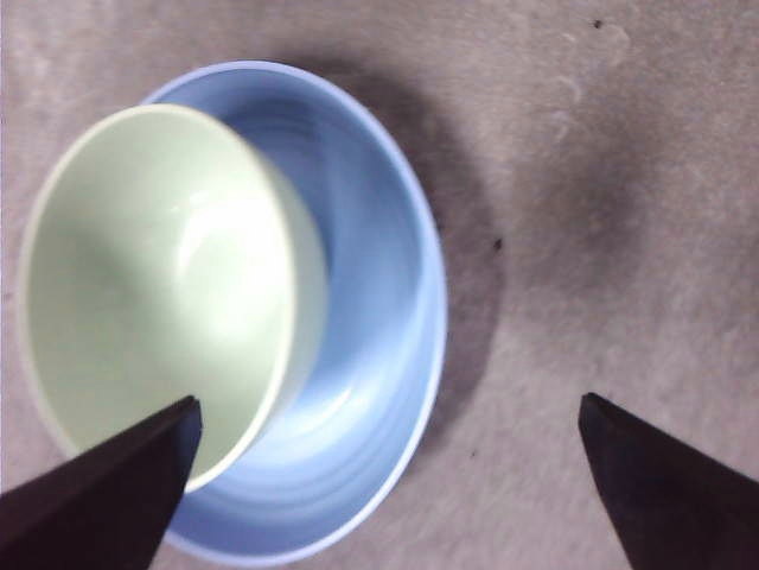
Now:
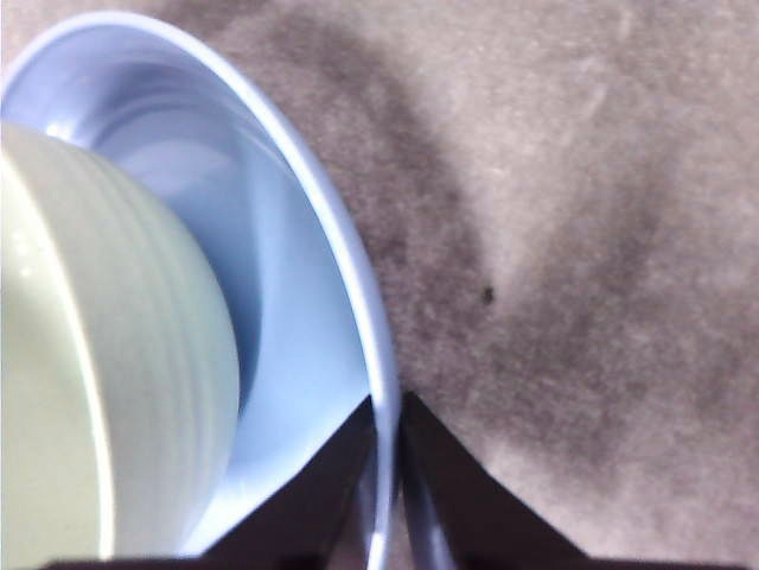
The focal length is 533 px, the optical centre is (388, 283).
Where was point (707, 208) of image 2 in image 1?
[617, 189]
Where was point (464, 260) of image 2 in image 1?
[483, 223]
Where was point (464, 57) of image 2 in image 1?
[487, 108]
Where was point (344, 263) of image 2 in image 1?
[425, 212]
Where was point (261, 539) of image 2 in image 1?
on the gripper
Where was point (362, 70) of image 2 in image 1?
[420, 112]
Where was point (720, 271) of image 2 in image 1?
[625, 220]
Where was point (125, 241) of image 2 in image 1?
[287, 195]
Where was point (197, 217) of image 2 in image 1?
hidden
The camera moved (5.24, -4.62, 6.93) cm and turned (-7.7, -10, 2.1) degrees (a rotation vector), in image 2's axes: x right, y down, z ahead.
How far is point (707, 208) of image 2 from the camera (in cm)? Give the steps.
Same point in image 1: (617, 189)
Lens distortion: small
Without the rotation = (617, 189) rotated by (7.7, 10, -2.1) degrees = (743, 88)
Disparity in y = 88 - 208 = -120 px
Pixels from centre = 88 - 283 = -195 px
Depth = (focal length * move down - pixels from centre * move ahead) / disparity = (533 * (-4.62) - (-195) * 6.93) / (-120) = (-2462.46 - (-1351.35)) / (-120) = -1111.11 / (-120) = 9.3 cm
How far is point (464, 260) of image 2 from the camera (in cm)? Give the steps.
Same point in image 1: (483, 223)
Lens distortion: small
Without the rotation = (483, 223) rotated by (7.7, 10, -2.1) degrees = (583, 138)
Disparity in y = 138 - 260 = -122 px
Pixels from centre = 138 - 283 = -145 px
Depth = (focal length * move down - pixels from centre * move ahead) / disparity = (533 * (-4.62) - (-145) * 6.93) / (-122) = (-2462.46 - (-1004.85)) / (-122) = -1457.61 / (-122) = 11.9 cm
